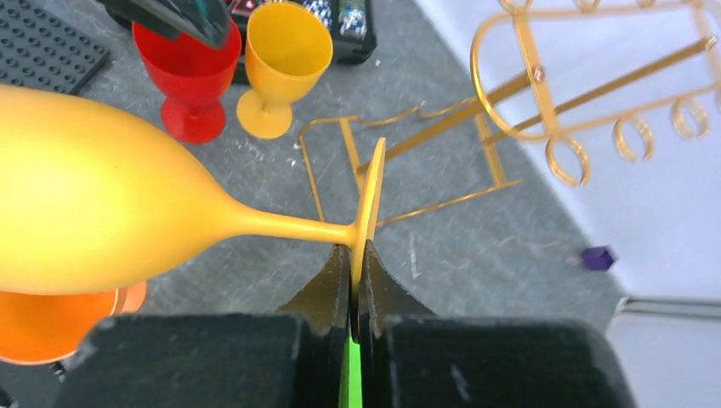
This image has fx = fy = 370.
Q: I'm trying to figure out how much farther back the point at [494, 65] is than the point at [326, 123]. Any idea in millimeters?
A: 116 millimeters
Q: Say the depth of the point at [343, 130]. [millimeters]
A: 540 millimeters
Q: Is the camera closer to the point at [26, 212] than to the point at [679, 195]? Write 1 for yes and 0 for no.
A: 1
